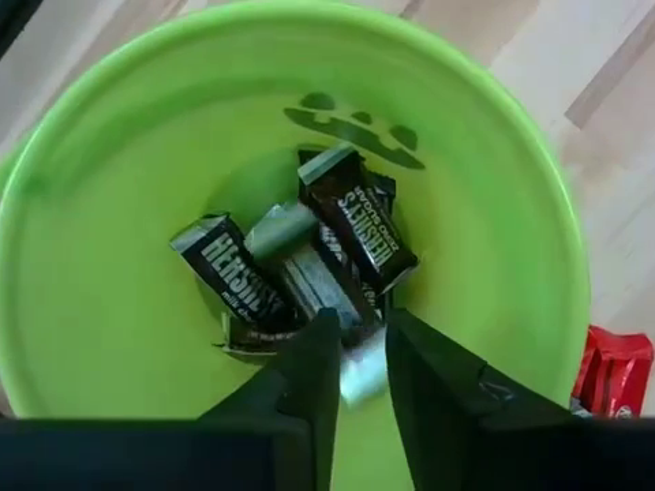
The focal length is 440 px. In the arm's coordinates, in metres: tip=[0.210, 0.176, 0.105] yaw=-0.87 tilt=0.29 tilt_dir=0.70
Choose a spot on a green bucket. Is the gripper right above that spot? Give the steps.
Green bucket: pixel (103, 288)
Where the gripper would land: (349, 289)
Error right in the picture: about -0.082 m
Error up in the picture: about 0.005 m
Picture right, in the arm's axes = (cos(yaw), sin(yaw)) = (cos(-0.87), sin(-0.87)) = (0.645, -0.764)
Picture up, in the arm's axes = (-sin(yaw), cos(yaw)) = (0.764, 0.645)
Move = error right * picture right + error up * picture up = -0.082 * (0.645, -0.764) + 0.005 * (0.764, 0.645) = (-0.049, 0.066) m
Target = tip + move = (0.210, 0.176) + (-0.049, 0.066) = (0.161, 0.242) m
Length of the move = sqrt((-0.049)^2 + 0.066^2) = 0.082 m
Lined up (within 0.02 m)? 0.082 >= 0.02, so no
